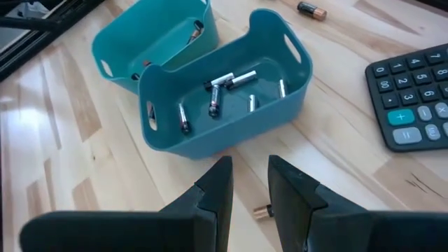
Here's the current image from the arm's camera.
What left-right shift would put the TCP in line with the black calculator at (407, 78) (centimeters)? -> 19.1 to the right
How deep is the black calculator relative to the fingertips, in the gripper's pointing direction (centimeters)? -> 16.1
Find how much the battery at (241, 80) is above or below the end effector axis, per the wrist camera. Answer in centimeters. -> 0.5 up
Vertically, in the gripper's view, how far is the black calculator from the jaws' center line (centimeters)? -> 2.0 up
